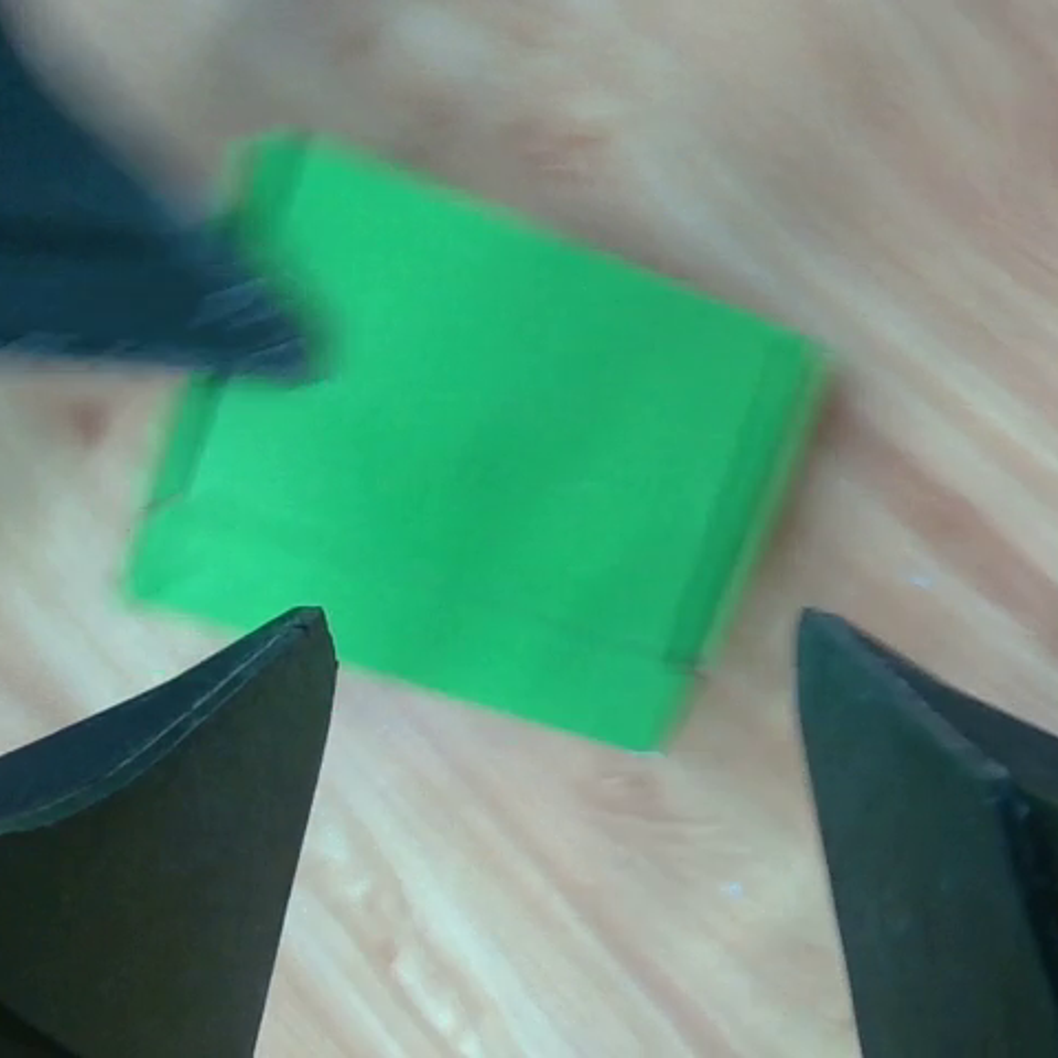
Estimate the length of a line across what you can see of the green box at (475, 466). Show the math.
Physical span ~ 10.9 cm
Opposite edges: (410, 680), (547, 233)
Span in pixels = sqrt((547 - 410)**2 + (680 - 233)**2) = 468 px
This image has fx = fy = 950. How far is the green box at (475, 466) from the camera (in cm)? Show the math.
Distance from the camera = focal length * physical span / span in pixels = 950 * 10.9 / 468 = 22.1 cm
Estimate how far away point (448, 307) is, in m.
0.213
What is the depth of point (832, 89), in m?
0.241
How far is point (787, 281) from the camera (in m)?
0.244
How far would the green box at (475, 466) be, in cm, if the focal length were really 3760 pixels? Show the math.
Distance from the camera = focal length * physical span / span in pixels = 3760 * 10.9 / 468 = 87.6 cm
